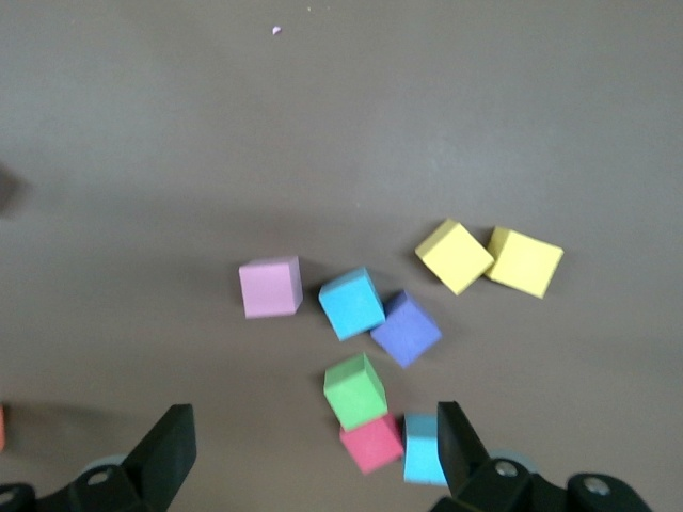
Project the fingertip-to-pink block seen at column 374, row 443 vector onto the approach axis: how long is it? Answer: about 32.5 centimeters
Which way should the end effector shift to line up with the light blue cube seen at column 349, row 299, left or right? Answer: right
Determine the displacement, expressed in the gripper frame, that brings the fingertips to the yellow cube seen at column 451, row 253. Answer: 13.5 centimeters to the right, 2.9 centimeters up, 30.6 centimeters forward
Give me the side offset to the pink block seen at column 374, row 443, measured from the fingertips. Answer: 5.1 centimeters to the right
